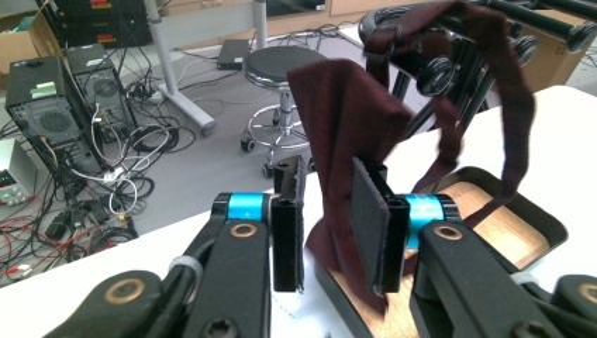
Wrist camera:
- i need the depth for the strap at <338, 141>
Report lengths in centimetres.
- That's 11.2 cm.
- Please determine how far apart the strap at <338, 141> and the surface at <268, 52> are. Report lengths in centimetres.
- They're about 112.0 cm apart.
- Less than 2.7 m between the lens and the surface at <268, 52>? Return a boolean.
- True
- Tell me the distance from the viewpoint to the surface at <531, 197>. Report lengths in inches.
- The surface at <531, 197> sits about 12.5 in away.
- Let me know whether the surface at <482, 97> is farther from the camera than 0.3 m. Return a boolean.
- False
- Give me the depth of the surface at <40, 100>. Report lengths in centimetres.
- Roughly 99.6 cm from the viewpoint.
